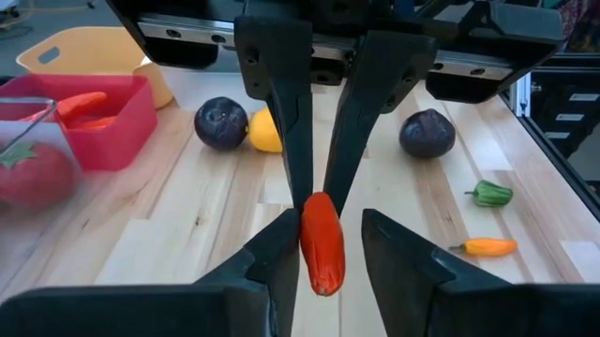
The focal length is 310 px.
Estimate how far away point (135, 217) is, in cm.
32.4
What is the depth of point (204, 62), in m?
0.16
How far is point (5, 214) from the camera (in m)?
0.30
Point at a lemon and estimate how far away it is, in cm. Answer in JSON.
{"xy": [265, 131], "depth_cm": 37.0}
